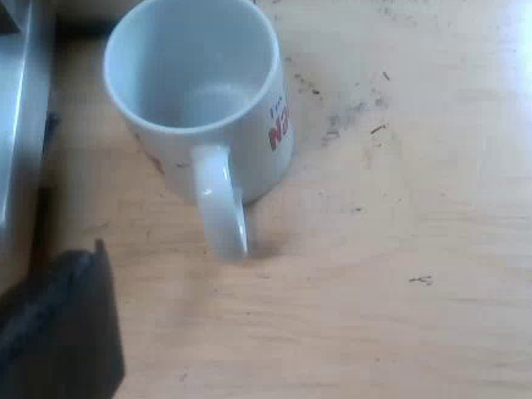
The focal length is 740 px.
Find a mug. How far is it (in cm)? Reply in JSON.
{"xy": [194, 82], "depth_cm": 41.7}
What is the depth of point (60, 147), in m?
0.438
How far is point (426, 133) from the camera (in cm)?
44.1
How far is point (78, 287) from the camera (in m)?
0.095
